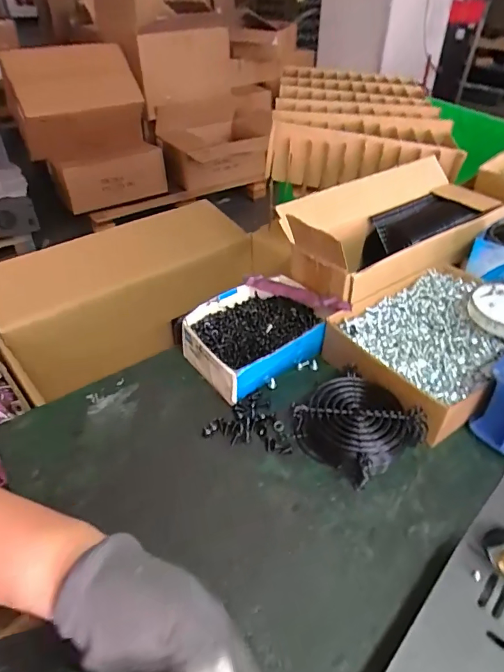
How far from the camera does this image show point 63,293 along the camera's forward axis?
904 millimetres

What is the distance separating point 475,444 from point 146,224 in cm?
75.8

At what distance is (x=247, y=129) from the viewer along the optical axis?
2725 millimetres

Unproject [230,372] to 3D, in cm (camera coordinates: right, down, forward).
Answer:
(-2.1, 3.5, 44.0)

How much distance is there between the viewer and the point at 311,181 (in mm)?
768

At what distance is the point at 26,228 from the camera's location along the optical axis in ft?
6.263

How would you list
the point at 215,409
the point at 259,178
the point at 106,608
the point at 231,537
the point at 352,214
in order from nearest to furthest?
the point at 106,608, the point at 231,537, the point at 215,409, the point at 352,214, the point at 259,178

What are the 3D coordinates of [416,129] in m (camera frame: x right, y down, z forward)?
(0.290, -0.363, 0.795)

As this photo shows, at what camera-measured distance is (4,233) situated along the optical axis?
1.865 m

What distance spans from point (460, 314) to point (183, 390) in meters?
0.324

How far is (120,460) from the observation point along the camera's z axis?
418 mm

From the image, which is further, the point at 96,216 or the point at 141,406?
the point at 96,216

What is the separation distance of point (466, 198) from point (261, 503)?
52.5cm

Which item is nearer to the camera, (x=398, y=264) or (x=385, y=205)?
(x=398, y=264)

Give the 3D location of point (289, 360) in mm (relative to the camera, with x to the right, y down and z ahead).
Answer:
(41, 27, 493)

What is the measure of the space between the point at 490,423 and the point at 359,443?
138 millimetres

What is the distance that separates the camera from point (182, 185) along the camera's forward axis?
87.41 inches

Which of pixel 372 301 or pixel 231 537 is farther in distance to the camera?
pixel 372 301

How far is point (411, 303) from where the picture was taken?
1.773 feet

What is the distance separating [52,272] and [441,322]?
28.43 inches

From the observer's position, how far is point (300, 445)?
1.425ft

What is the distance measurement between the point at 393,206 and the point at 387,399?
0.320 m

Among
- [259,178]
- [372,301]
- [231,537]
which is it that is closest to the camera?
[231,537]
